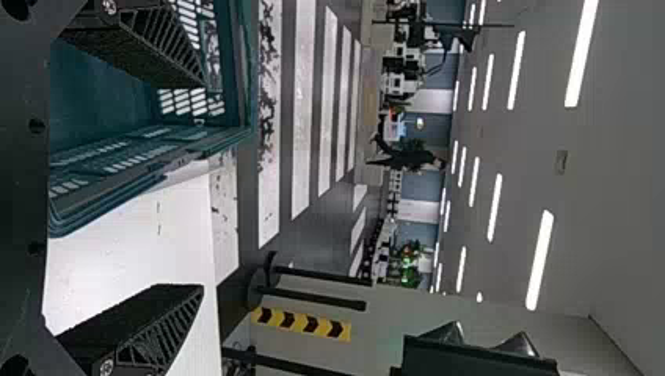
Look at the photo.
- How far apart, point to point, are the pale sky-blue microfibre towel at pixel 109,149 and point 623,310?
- Pale sky-blue microfibre towel not found
- How far is point 626,339 from me, looking through this camera?
- About 2.36m
- Find the distance between the crate wall at pixel 236,85 and the camera.
- About 0.44m
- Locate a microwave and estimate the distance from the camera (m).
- No microwave visible
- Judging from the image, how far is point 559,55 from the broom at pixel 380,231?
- Not found
